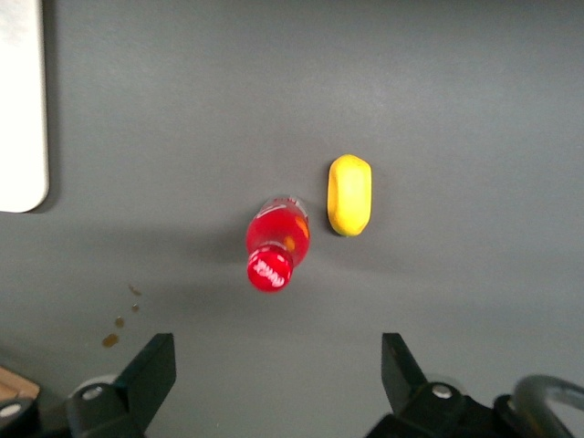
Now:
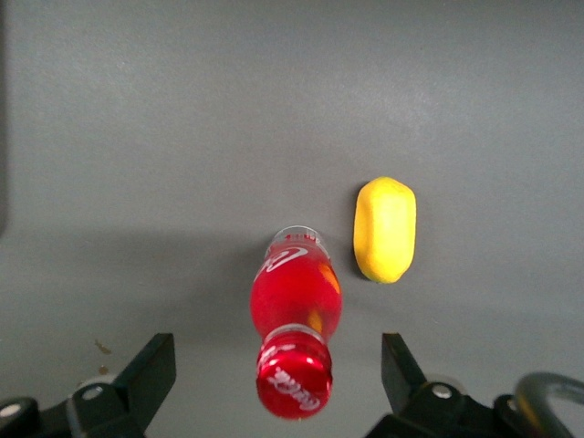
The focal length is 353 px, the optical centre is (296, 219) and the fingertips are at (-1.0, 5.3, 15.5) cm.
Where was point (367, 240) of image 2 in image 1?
[335, 203]
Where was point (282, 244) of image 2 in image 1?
[270, 203]
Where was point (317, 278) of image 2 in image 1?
[291, 223]
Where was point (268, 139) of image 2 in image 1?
[260, 126]
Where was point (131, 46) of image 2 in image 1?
[153, 55]
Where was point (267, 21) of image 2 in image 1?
[258, 33]
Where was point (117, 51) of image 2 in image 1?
[142, 58]
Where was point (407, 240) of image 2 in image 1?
[364, 202]
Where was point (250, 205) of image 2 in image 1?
[247, 178]
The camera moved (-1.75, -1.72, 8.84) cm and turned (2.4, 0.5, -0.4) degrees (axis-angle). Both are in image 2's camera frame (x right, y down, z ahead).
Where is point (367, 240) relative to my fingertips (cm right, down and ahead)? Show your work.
Match in image 1: (335, 203)
Lens distortion: small
Without the rotation = (335, 203) rotated by (-2.4, -0.5, 0.4) degrees = (332, 218)
Disparity in x = 332 - 367 = -35 px
Pixels from centre = 332 - 296 = 36 px
Depth = (focal length × move right - pixels from centre × move ahead) / disparity = (353 × (-1.75) - 36 × 8.84) / (-35) = (-617.75 - 318.24) / (-35) = -935.99 / (-35) = 26.7 cm
Right of the camera = (x - centre x) × depth / focal length = (367 - 296) × 26.7 / 353 = 5.4 cm
Down from the camera = (y - centre y) × depth / focal length = (240 - 219) × 26.7 / 353 = 1.6 cm
Offset = (right, down, depth) - fingertips = (5.4, 1.6, 26.7) - (-1.0, 5.3, 15.5) = (6.4, -3.7, 11.2) cm
Between the fingers? no
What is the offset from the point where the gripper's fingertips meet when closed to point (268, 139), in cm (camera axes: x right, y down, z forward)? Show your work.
Match in image 1: (260, 126)
Lens distortion: small
Without the rotation = (260, 126) rotated by (-2.4, -0.5, 0.4) degrees = (258, 141)
Disparity in x = 258 - 268 = -10 px
Pixels from centre = 258 - 296 = -38 px
Depth = (focal length × move right - pixels from centre × move ahead) / disparity = (353 × (-1.75) - (-38) × 8.84) / (-10) = (-617.75 - (-335.92)) / (-10) = -281.83 / (-10) = 28.2 cm
Right of the camera = (x - centre x) × depth / focal length = (268 - 296) × 28.2 / 353 = -2.2 cm
Down from the camera = (y - centre y) × depth / focal length = (139 - 219) × 28.2 / 353 = -6.4 cm
Offset = (right, down, depth) - fingertips = (-2.2, -6.4, 28.2) - (-1.0, 5.3, 15.5) = (-1.2, -11.7, 12.7) cm
Between the fingers? no
